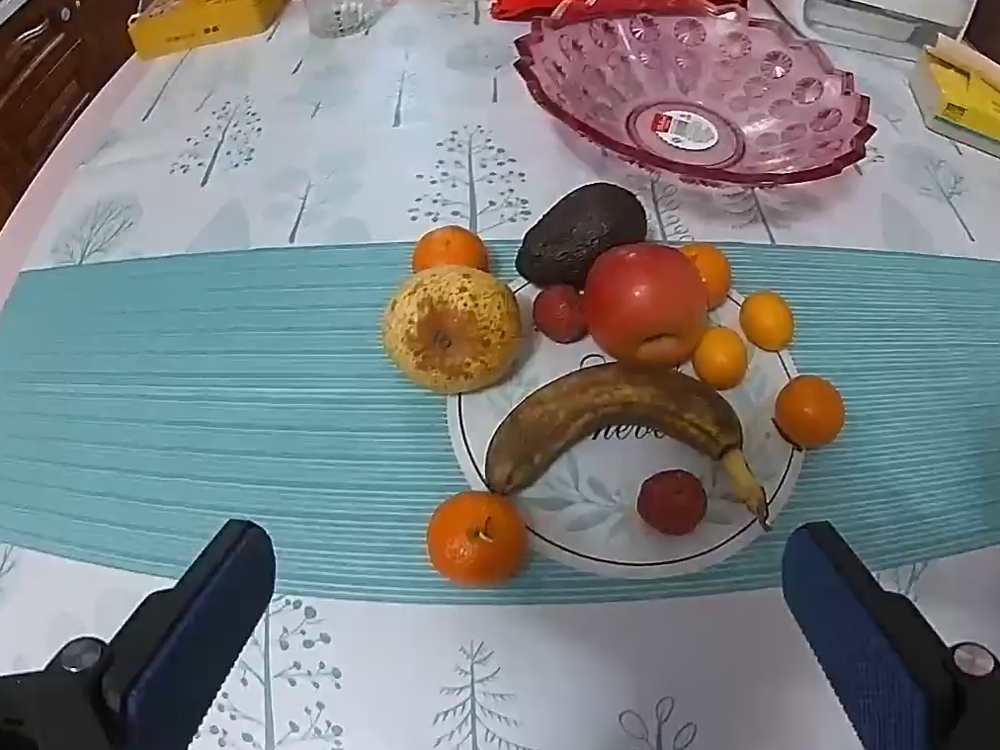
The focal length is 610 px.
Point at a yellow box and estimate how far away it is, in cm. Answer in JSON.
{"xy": [225, 8], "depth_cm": 54.7}
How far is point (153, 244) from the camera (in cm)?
39.8
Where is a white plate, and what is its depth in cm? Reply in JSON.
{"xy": [582, 521], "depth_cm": 29.2}
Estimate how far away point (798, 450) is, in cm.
31.0
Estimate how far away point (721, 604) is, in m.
0.268
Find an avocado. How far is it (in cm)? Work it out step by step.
Pixel: (599, 217)
Endpoints: (526, 277), (634, 195)
Apparent size = sqrt((634 - 526)^2 + (277 - 195)^2) = 136 px
Physical size ≈ 8.0 cm
Depth = focal length * physical size / apparent size = 610 * 8.0 / 136 = 35.9 cm
